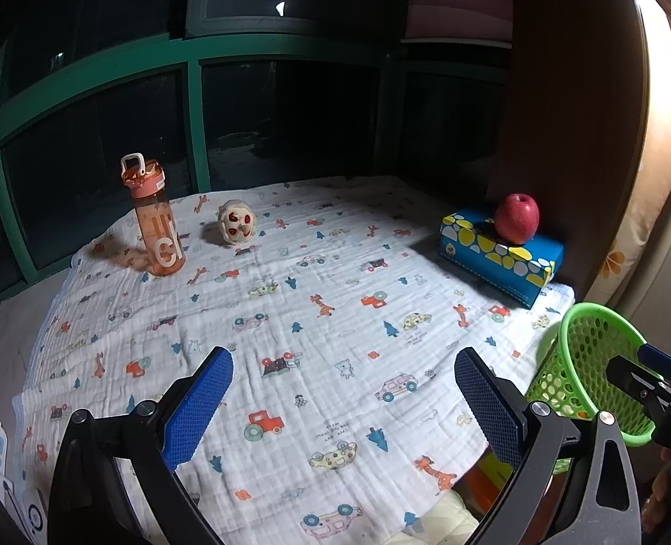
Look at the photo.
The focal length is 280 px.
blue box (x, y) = column 499, row 256
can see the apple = YES.
